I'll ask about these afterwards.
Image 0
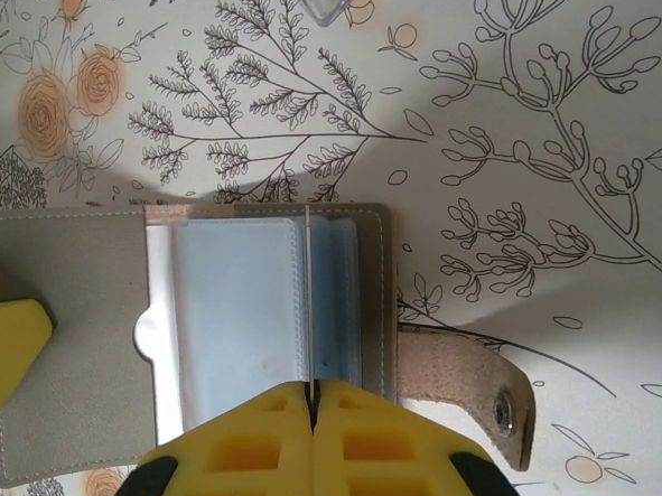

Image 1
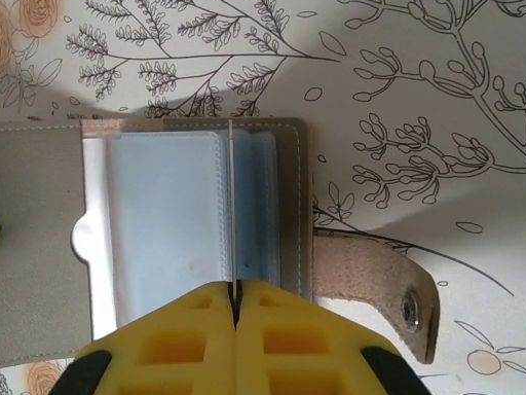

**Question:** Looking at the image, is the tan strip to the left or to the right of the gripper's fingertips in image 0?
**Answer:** right

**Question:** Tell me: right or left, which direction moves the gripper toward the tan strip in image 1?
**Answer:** right

